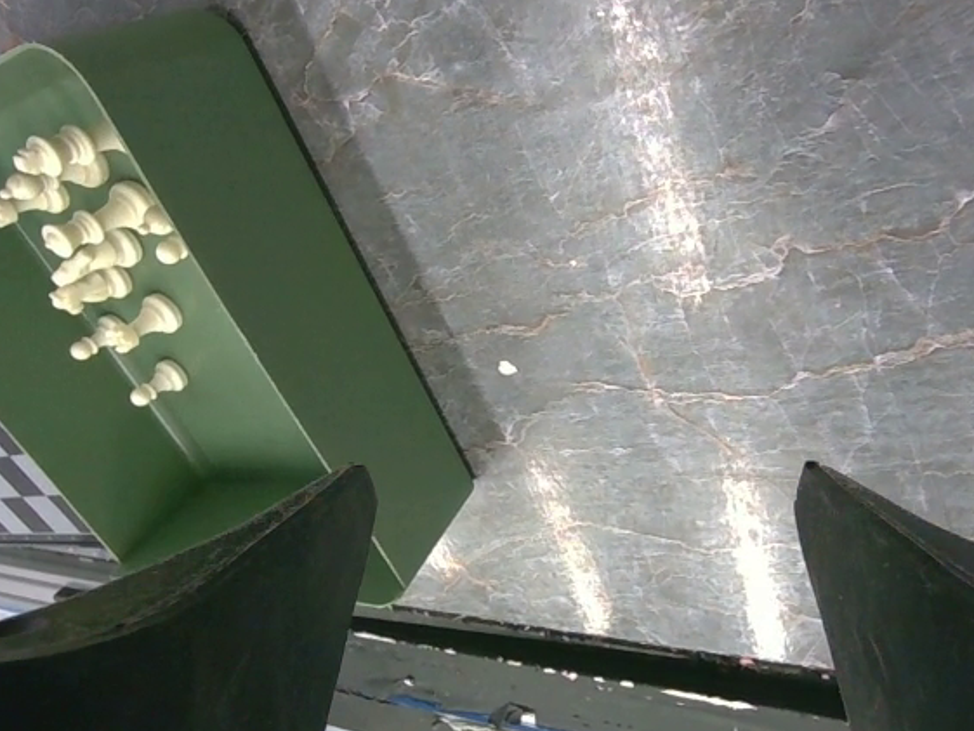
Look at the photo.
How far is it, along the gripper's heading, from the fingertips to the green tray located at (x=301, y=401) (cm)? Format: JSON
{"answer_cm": 7}
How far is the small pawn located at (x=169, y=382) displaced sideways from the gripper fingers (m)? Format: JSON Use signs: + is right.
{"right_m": -0.20}
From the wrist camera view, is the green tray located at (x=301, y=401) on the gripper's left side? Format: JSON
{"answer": true}
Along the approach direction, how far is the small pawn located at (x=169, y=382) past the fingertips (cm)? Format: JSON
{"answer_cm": 15}
